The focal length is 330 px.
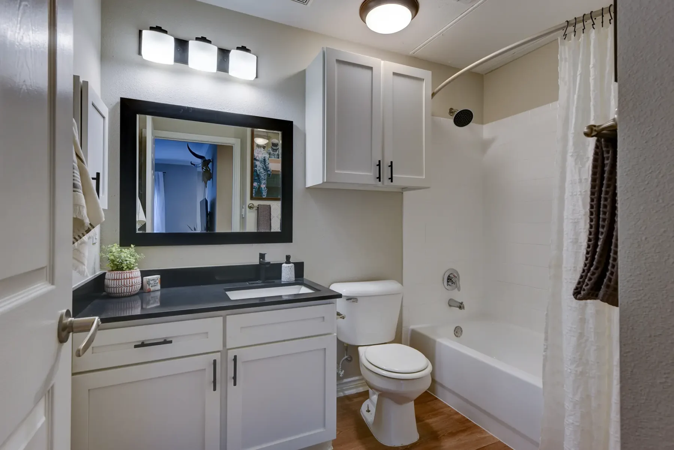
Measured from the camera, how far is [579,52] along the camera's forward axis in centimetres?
157

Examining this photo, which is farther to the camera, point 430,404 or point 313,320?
point 430,404

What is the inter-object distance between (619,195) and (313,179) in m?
1.78

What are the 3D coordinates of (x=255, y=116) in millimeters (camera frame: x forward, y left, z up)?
(2062, 510, 678)

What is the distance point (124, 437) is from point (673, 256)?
1.72m

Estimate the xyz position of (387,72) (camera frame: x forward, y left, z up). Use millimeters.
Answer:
(2094, -319, 966)

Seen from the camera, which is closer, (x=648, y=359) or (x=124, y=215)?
(x=648, y=359)

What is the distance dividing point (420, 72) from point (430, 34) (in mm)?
294

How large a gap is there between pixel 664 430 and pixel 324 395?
154 centimetres

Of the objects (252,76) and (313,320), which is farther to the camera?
(252,76)

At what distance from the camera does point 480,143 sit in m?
2.86

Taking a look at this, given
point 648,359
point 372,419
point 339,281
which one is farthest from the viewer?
point 339,281

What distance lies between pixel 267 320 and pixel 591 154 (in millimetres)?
1642

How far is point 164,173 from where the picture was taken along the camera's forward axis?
1.85 meters

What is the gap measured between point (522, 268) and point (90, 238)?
2728mm

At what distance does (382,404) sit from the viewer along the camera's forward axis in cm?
187

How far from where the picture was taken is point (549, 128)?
2.35 metres

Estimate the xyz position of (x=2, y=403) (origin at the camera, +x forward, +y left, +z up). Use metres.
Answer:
(0.41, 0.42, -0.22)

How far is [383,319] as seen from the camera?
2.18 meters

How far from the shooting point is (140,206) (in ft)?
5.87

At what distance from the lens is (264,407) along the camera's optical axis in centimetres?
153

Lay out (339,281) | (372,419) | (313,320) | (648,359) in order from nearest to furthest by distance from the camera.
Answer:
(648,359) < (313,320) < (372,419) < (339,281)

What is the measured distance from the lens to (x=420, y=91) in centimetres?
221
